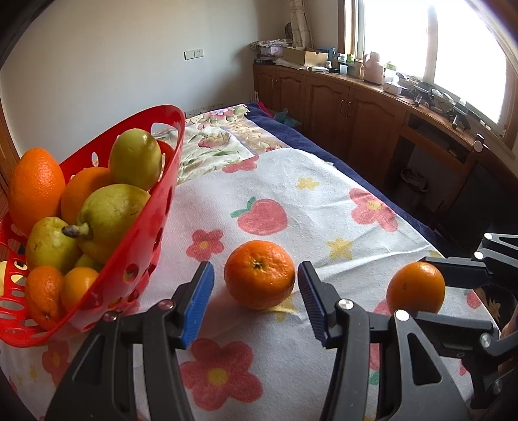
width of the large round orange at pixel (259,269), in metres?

0.043 m

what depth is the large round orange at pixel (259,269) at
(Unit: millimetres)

108 mm

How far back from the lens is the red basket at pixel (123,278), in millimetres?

71 mm

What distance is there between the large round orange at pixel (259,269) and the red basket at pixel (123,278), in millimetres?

72 mm

